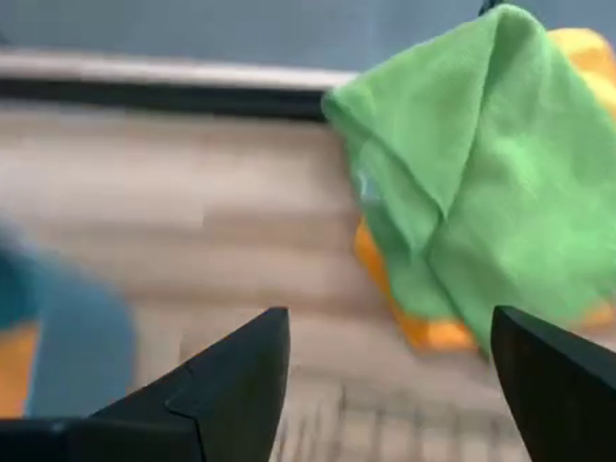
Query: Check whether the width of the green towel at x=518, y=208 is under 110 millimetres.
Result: nope
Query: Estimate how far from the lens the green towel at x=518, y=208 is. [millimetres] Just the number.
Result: 272
